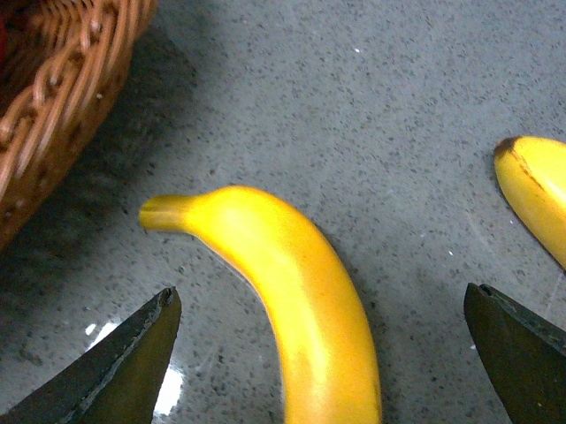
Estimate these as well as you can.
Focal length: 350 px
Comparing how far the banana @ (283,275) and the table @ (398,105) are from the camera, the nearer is the banana.
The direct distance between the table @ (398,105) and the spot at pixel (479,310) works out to 14 cm.
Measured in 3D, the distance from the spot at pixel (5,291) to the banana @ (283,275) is 13 cm.
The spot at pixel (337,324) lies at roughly 13 cm from the camera.
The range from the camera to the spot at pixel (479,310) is 10 cm.
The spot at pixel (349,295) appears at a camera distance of 13 cm.
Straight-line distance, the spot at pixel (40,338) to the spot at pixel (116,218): 6 cm.
